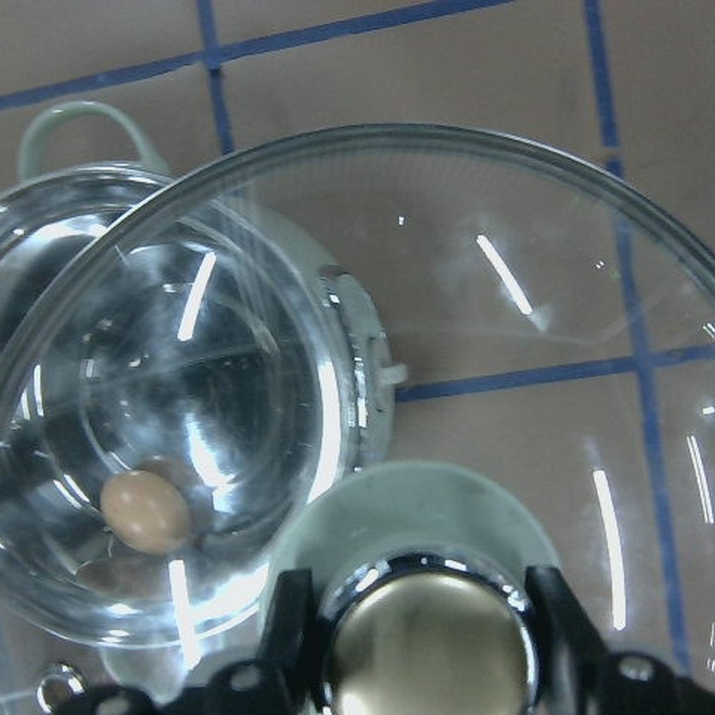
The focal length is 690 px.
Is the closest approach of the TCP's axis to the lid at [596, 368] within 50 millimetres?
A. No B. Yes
A.
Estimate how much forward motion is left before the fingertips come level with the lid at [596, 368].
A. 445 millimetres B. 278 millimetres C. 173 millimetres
B.
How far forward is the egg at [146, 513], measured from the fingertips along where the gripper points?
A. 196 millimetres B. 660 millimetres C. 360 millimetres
A.
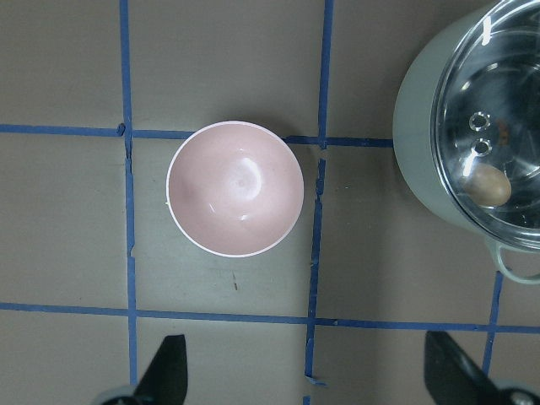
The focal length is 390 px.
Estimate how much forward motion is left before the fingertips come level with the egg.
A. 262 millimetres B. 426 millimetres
A.
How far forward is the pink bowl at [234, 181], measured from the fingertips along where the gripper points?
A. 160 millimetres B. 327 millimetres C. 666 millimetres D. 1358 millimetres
B.
